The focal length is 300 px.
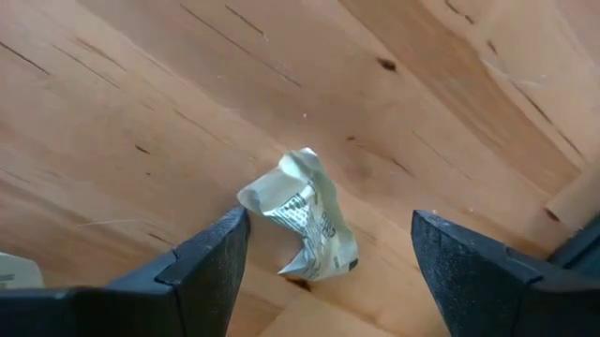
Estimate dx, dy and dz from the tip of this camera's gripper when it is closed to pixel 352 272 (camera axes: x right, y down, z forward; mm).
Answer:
(8, 21, 8)

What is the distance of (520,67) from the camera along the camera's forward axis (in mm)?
93

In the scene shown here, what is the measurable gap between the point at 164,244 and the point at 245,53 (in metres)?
0.07

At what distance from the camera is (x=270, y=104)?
86 millimetres

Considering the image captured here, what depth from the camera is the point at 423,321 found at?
0.14 meters

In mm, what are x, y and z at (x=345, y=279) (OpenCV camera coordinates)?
(16, 43, 118)

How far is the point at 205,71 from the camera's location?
3.15 inches

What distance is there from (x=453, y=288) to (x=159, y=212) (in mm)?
88

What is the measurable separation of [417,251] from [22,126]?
12.0cm

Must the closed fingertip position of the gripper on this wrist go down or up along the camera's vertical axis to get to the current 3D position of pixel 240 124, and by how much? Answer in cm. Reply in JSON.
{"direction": "up", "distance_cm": 3.1}

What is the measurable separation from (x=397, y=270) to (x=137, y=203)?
96 mm

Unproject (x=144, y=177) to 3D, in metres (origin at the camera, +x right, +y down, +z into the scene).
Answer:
(-0.047, 0.002, 0.089)

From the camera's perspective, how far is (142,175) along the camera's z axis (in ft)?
0.29

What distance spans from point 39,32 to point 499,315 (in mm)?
123

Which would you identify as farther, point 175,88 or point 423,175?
point 423,175

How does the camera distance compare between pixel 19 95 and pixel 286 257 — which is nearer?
pixel 19 95

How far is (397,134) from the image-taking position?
9.6cm

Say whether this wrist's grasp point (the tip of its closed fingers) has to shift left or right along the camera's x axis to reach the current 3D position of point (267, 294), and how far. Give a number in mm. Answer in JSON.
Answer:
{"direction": "left", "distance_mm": 25}

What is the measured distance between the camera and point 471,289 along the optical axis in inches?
2.91

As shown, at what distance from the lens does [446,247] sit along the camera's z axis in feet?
0.27

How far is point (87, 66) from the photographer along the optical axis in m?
0.07

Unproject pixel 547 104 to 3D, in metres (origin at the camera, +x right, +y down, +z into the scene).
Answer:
(0.080, -0.022, 0.100)

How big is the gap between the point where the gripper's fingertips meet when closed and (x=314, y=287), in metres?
0.03

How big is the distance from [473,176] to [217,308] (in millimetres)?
94

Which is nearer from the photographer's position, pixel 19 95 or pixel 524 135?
pixel 19 95
